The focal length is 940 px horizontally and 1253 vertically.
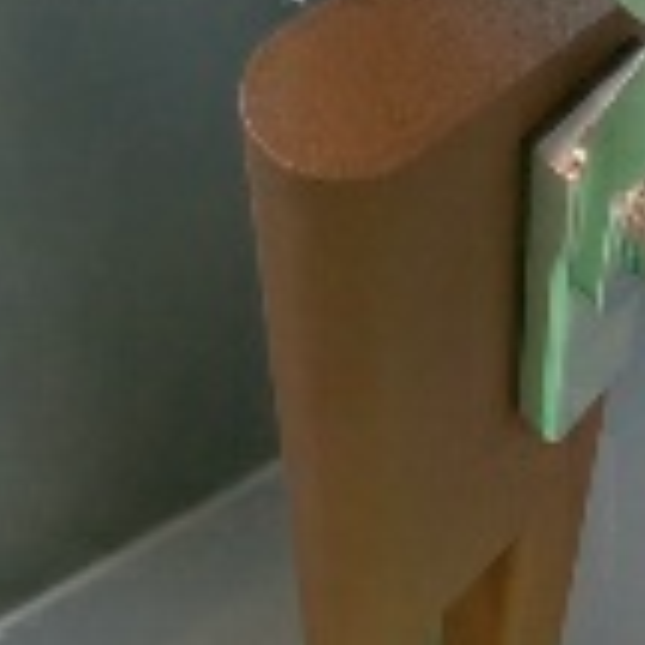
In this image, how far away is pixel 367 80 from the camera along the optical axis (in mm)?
113

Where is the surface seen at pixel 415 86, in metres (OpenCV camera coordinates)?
(0.011, -0.020, 0.111)

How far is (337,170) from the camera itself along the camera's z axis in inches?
4.13

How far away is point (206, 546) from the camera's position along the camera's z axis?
314 millimetres

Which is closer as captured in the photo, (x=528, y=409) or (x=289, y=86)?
(x=289, y=86)

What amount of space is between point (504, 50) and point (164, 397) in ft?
0.683

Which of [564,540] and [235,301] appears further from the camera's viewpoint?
[235,301]

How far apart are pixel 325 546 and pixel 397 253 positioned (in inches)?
1.68

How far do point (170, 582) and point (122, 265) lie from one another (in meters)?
0.079

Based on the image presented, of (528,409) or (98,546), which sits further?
(98,546)

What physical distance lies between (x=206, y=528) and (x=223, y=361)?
0.044m

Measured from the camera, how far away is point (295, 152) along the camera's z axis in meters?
0.108

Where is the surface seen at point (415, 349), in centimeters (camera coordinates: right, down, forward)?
(1.2, 0.3, 12.1)

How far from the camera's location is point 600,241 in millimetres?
118

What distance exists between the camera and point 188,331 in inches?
11.91

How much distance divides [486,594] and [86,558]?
165mm

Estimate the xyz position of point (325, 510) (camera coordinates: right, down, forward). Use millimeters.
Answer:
(1, 20, 134)

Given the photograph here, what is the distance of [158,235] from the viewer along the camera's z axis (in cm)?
28.8

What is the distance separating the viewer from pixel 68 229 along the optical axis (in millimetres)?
275

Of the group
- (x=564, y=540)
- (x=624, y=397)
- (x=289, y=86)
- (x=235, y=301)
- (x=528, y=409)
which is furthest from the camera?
(x=624, y=397)

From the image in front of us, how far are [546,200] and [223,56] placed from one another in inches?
6.95

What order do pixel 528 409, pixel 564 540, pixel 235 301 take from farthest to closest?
pixel 235 301
pixel 564 540
pixel 528 409

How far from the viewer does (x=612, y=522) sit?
1.037ft
